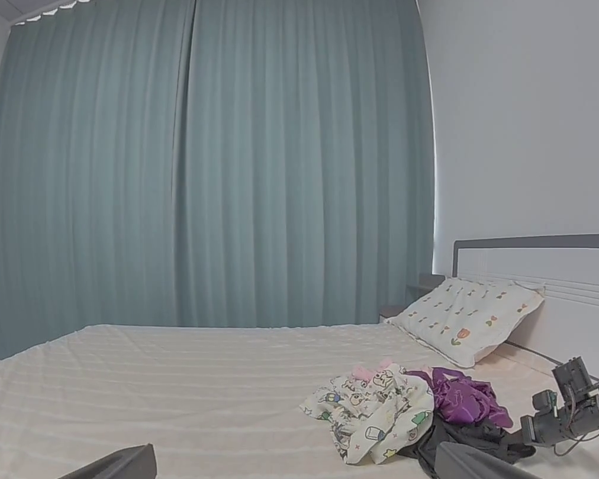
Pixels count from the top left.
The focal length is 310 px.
From where this photo was taken, how far away is the spot at pixel (x=74, y=111)?
1.84 m.

From where this photo was taken, how far away is the spot at pixel (x=336, y=88)?
1.94 m.

From where this photo was taken, how far away is the spot at pixel (x=169, y=193)?
1.84 m.

